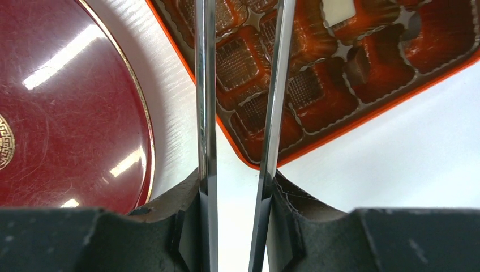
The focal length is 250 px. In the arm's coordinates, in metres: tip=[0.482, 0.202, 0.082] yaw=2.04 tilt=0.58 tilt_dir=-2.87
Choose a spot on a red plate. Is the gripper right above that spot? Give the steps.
Red plate: at (77, 158)
Going straight down, the gripper lands at: (233, 154)
Error right in the picture ≈ -0.128 m
Error up in the picture ≈ -0.020 m
Picture right, in the arm's axes = (cos(yaw), sin(yaw)) = (cos(2.04), sin(2.04)) = (-0.452, 0.892)
Picture up, in the arm's axes = (-sin(yaw), cos(yaw)) = (-0.892, -0.452)
Move = error right × picture right + error up × picture up = -0.128 × (-0.452, 0.892) + (-0.020) × (-0.892, -0.452) = (0.076, -0.105) m
Target = tip + move = (0.482, 0.202) + (0.076, -0.105) = (0.558, 0.097) m
Distance to move = √(0.076² + (-0.105)²) = 0.130 m
Lined up (within 0.02 m)? 0.130 ≥ 0.02, so no
